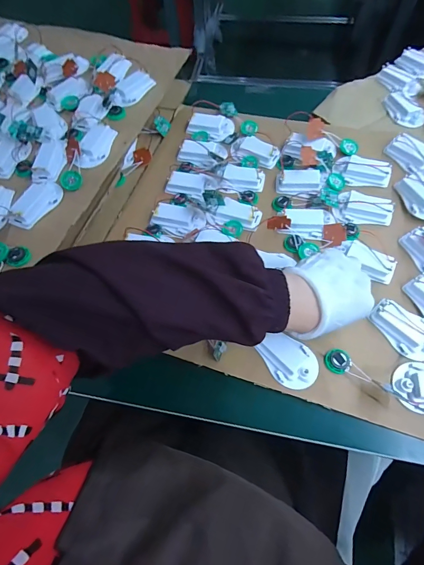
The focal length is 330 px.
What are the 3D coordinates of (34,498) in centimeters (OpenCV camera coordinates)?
(-10.6, 12.9, 19.6)

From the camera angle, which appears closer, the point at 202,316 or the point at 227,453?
the point at 202,316

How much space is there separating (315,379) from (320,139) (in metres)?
0.354

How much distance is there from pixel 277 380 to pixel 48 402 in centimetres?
23.8

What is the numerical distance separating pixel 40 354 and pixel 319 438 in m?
0.292

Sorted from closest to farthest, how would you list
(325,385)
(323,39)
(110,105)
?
(325,385)
(110,105)
(323,39)

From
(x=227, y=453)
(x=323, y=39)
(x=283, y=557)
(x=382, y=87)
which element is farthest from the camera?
(x=323, y=39)

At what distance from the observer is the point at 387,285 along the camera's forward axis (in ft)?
1.383

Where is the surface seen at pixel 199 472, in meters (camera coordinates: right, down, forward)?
(-0.010, 0.150, 0.261)

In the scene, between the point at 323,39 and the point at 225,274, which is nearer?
the point at 225,274

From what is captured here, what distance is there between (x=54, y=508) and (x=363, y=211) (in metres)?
0.463

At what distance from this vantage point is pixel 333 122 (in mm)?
538

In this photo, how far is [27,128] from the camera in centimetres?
47.0

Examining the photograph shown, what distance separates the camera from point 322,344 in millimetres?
396

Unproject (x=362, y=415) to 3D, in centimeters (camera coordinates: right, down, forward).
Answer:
(16.3, 14.4, 35.8)

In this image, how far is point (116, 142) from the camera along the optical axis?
48.7cm

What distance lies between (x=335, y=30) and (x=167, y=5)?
0.935 metres

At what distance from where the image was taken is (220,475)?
0.867ft

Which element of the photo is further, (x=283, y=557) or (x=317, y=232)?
(x=317, y=232)

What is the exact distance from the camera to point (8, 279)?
24.0 centimetres

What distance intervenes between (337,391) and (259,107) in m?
0.523

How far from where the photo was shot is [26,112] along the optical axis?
0.509m

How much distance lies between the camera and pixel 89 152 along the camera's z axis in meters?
0.469
